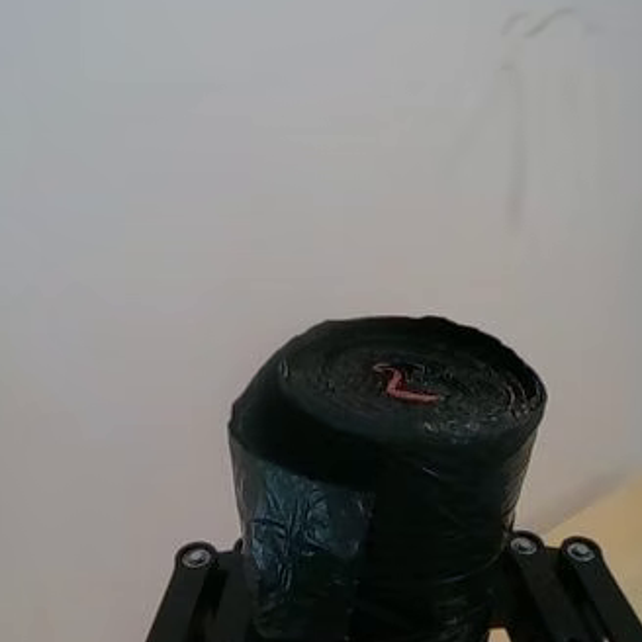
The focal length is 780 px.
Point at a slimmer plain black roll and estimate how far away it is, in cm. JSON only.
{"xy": [400, 525], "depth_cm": 11.0}
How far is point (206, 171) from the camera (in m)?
0.393
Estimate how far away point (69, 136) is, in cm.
34.7
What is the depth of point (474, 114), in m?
0.501
